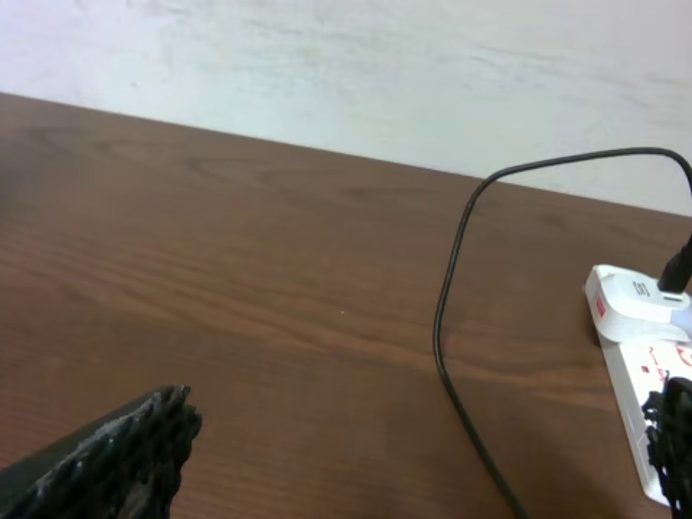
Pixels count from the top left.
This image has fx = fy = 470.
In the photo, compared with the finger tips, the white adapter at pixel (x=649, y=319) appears higher.
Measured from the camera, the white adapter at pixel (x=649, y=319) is 318 millimeters away.
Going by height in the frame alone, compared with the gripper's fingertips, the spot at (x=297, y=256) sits higher.
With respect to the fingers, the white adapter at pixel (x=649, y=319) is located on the right.
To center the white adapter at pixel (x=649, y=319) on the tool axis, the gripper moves 161 millimeters right and 100 millimeters down.
